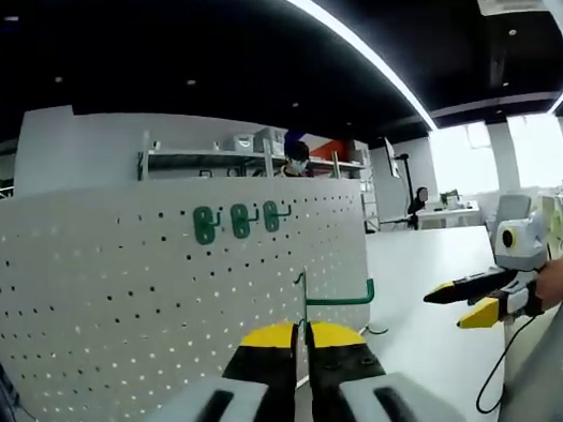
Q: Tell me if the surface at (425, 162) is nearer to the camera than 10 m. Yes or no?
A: Yes
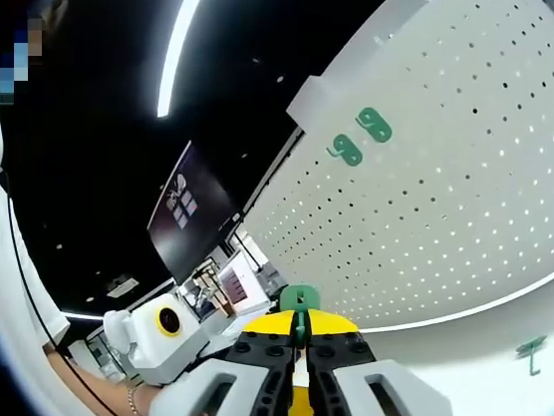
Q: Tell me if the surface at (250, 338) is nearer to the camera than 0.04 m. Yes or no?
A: No
